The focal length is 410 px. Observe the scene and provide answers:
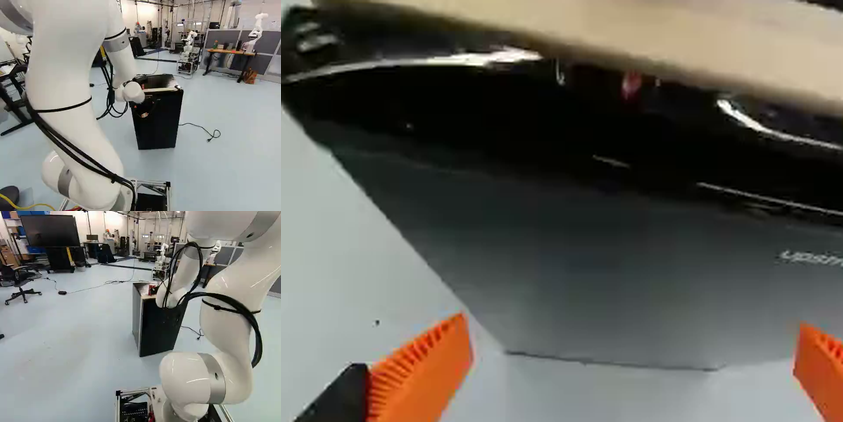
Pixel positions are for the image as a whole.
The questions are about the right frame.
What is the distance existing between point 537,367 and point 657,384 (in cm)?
24.5

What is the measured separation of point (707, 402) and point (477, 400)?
45.5cm

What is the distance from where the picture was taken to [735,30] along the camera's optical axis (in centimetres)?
15.6

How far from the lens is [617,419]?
30.35 inches

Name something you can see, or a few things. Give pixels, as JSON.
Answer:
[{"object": "dark fridge door", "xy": [653, 243]}]

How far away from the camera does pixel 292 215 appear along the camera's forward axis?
0.911m

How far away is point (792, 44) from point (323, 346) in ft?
2.880

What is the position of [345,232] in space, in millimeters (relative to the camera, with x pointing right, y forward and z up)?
(-417, 899, -48)

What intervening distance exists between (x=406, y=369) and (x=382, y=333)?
73.6 centimetres

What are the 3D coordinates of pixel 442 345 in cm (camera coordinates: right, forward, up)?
(-4.5, 16.5, -5.2)

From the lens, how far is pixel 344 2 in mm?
151

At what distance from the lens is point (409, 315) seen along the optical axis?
0.831 metres

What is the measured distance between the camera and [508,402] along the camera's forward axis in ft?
2.514

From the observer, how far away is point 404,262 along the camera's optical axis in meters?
0.880

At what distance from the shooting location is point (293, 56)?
0.146 meters
